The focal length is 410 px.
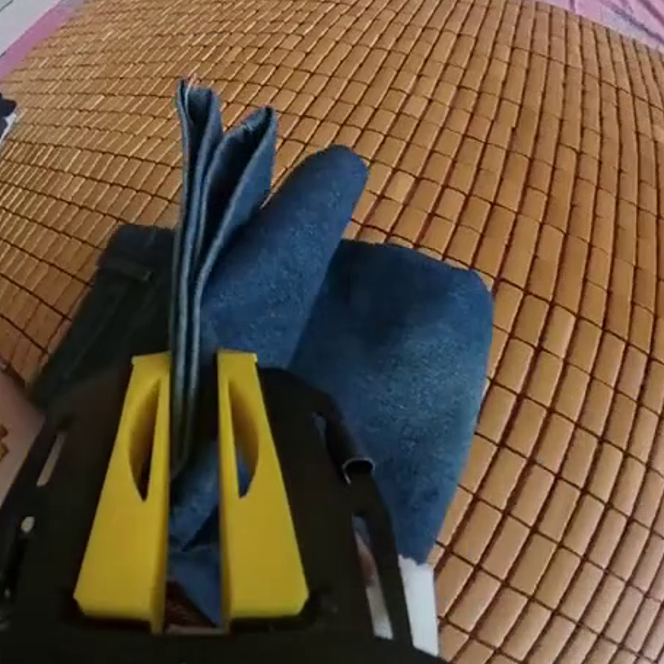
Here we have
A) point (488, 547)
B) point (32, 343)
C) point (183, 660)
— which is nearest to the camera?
point (183, 660)

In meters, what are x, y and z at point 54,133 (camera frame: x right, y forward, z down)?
(-0.414, 0.503, -0.332)

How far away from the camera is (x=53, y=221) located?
421 mm

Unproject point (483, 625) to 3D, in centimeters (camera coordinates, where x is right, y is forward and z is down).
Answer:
(12.3, 24.3, 19.6)

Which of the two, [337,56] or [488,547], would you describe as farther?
[337,56]

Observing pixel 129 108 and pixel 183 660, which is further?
pixel 129 108

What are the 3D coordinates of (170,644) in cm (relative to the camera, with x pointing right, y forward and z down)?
(-1.9, 4.2, 4.2)

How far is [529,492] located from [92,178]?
0.57 meters

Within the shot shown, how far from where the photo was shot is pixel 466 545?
26.7cm

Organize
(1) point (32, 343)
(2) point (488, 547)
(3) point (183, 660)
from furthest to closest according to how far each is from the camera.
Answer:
(1) point (32, 343) → (2) point (488, 547) → (3) point (183, 660)

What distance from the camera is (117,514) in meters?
0.06

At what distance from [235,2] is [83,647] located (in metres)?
0.86

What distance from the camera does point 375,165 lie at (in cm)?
40.6

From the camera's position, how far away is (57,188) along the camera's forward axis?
44.5 cm

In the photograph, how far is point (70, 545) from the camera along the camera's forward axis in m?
0.05

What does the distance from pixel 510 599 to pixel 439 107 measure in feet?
1.55

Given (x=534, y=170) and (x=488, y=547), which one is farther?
(x=534, y=170)

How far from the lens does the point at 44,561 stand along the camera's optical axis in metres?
0.05

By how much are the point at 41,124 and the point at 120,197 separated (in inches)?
12.74

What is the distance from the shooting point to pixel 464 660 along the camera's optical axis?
233 millimetres

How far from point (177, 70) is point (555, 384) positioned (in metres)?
0.62

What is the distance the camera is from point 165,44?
563 mm

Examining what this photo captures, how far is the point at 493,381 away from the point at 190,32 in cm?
68.9
